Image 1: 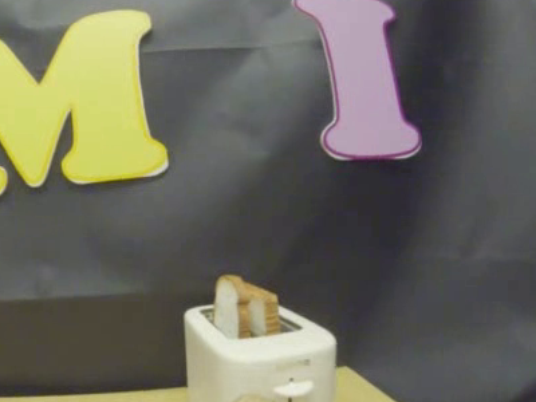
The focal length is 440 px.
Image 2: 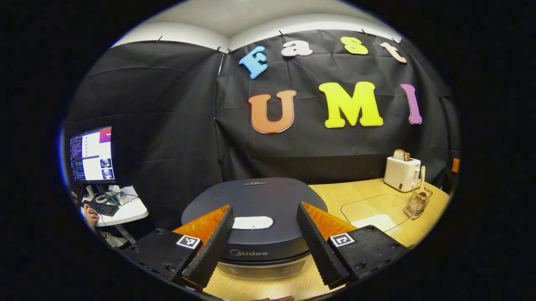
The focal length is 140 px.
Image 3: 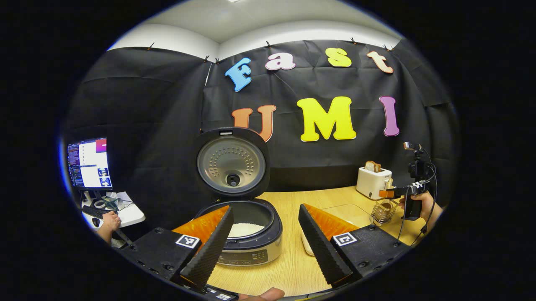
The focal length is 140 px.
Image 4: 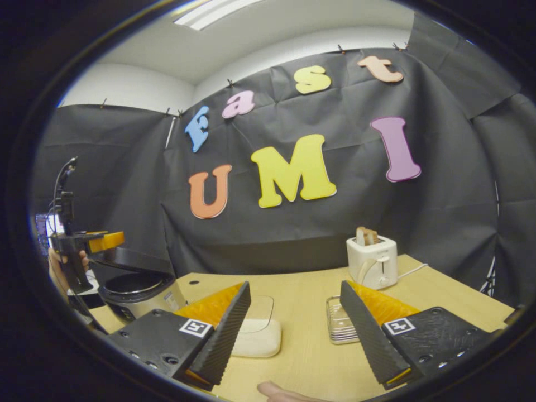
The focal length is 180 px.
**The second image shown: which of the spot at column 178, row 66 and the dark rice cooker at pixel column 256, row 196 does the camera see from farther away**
the spot at column 178, row 66

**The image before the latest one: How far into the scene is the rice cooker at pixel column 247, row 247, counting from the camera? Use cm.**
around 16.6 cm

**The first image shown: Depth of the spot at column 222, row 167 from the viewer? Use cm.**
around 59.7 cm

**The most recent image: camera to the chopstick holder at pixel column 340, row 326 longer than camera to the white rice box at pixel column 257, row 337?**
nope

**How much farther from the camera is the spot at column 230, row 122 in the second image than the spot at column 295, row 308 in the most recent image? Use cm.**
37.7 cm

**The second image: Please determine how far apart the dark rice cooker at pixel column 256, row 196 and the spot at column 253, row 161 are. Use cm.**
around 59.8 cm

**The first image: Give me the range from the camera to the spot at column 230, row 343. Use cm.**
around 39.2 cm

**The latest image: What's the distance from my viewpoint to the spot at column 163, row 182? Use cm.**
around 120.3 cm

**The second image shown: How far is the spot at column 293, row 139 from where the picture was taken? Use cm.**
around 70.4 cm

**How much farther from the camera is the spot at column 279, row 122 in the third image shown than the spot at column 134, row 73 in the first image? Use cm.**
19.0 cm

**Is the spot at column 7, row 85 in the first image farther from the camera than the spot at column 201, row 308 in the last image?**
yep

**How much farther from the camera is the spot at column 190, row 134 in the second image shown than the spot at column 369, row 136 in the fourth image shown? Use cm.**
10.8 cm

